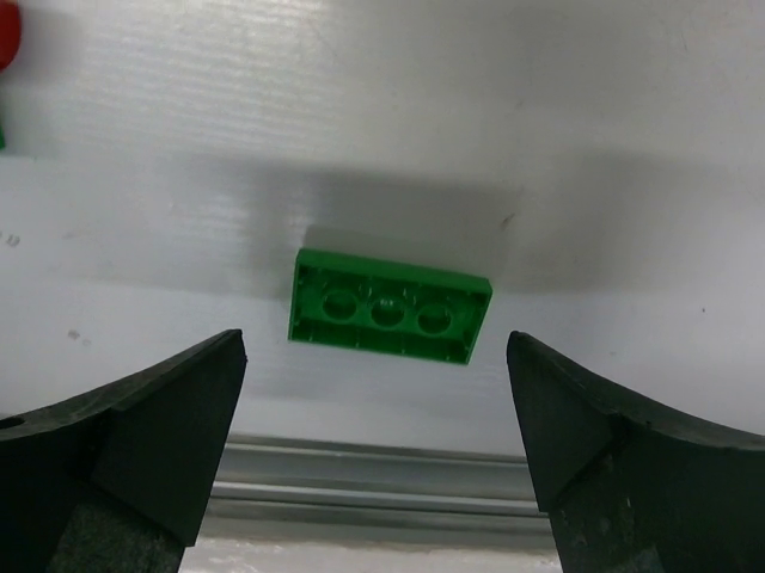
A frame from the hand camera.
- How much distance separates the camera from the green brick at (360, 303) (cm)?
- Approximately 15 cm.
